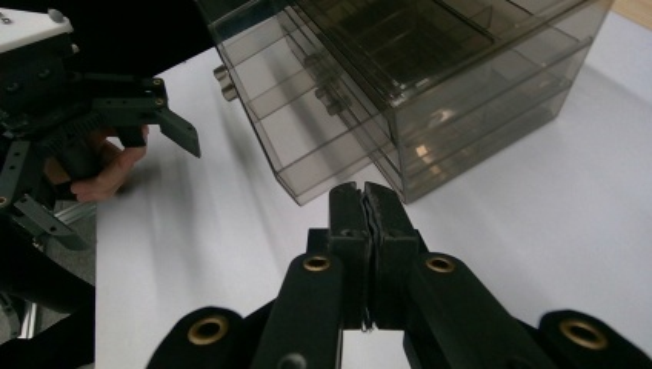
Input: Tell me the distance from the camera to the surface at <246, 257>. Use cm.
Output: ~26.4 centimetres
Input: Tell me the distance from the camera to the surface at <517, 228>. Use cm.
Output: ~21.9 centimetres
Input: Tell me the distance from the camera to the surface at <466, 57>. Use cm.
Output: ~16.6 centimetres
